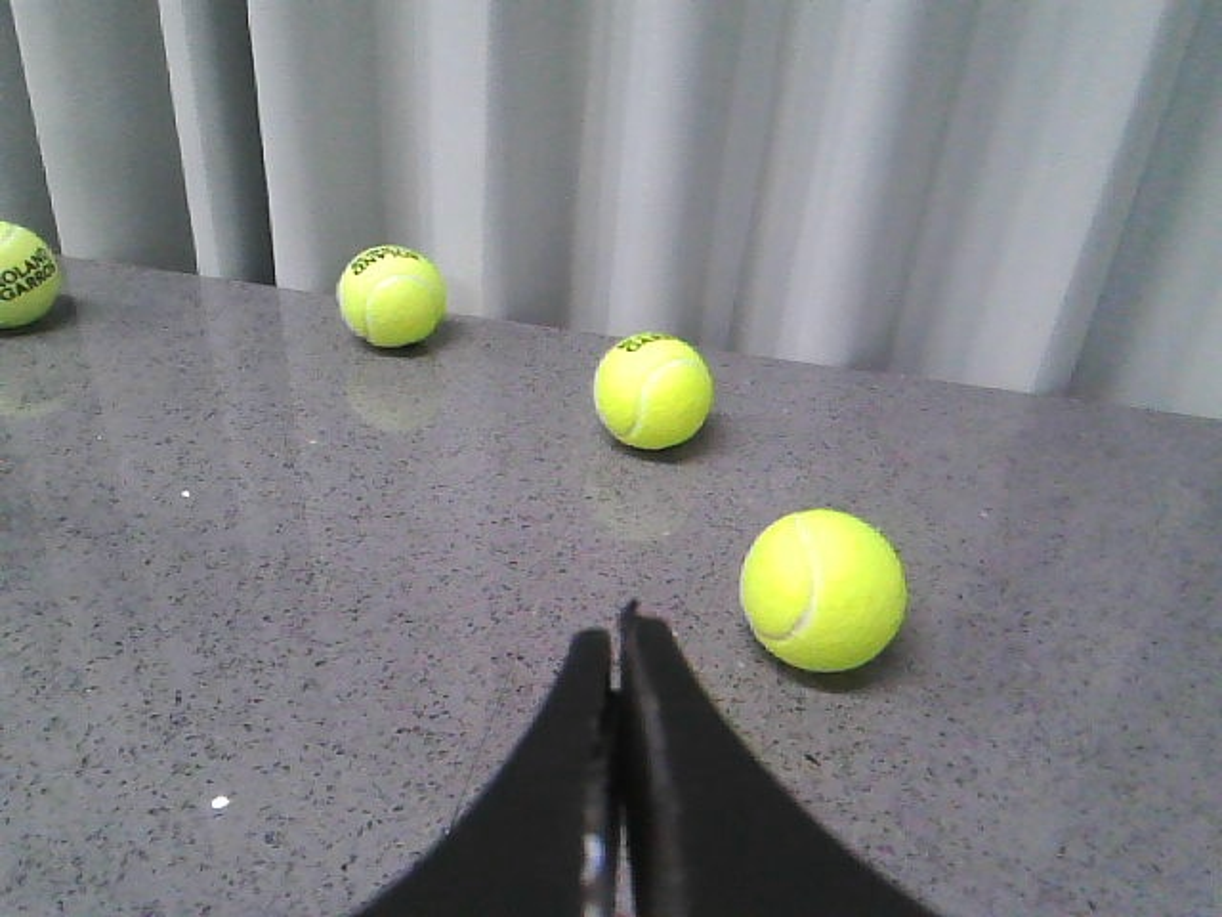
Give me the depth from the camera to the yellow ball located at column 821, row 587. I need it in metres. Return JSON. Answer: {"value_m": 0.368}
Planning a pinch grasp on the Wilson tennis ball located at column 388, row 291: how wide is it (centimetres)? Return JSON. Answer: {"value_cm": 6.6}
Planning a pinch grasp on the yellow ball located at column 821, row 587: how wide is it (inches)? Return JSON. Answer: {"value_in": 2.6}
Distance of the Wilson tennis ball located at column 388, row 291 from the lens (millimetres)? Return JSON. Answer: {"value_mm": 598}
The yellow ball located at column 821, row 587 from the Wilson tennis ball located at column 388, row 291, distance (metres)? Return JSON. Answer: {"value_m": 0.354}
